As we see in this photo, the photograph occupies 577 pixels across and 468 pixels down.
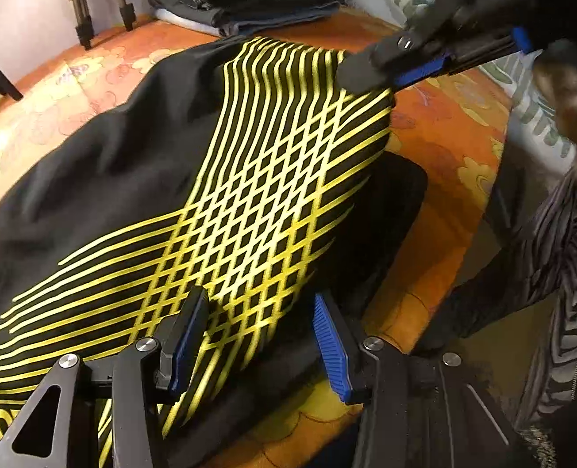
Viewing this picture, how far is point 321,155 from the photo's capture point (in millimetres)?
115

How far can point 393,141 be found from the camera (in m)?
0.202

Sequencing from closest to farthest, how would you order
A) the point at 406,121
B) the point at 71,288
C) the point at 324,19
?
the point at 71,288 → the point at 406,121 → the point at 324,19

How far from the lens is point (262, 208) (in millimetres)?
124

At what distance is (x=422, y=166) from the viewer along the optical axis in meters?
0.192

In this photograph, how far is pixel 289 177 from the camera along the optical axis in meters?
0.122

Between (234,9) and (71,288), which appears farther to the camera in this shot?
(234,9)

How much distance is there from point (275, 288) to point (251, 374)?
0.040m

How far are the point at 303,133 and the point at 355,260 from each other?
6.7cm

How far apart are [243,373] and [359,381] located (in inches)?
2.25

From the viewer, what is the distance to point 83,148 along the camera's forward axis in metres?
0.131

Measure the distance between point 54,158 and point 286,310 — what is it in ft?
0.570

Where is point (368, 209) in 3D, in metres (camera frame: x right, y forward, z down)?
(0.044, 0.145, -0.013)

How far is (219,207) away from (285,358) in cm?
7.9

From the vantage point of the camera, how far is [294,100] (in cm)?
13.1

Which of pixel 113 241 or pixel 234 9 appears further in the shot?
pixel 234 9

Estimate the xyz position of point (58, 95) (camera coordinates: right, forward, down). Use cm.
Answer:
(-28.1, 21.3, -17.1)

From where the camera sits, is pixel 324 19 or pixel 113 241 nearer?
pixel 113 241

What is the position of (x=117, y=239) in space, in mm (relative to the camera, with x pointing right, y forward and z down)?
(-88, 121, 4)

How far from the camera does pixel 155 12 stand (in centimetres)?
32.8

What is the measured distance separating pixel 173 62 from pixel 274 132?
0.093m

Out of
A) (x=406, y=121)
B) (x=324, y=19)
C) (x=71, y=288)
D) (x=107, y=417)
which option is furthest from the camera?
(x=324, y=19)

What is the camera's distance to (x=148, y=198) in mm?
135
